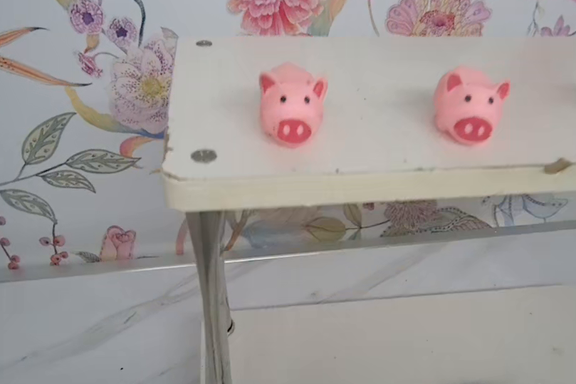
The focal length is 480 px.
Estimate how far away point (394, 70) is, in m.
0.326
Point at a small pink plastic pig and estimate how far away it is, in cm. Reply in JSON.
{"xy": [468, 99], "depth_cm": 23.6}
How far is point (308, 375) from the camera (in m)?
0.469
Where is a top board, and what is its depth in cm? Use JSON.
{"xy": [378, 155], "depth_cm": 23.1}
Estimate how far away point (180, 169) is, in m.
0.213
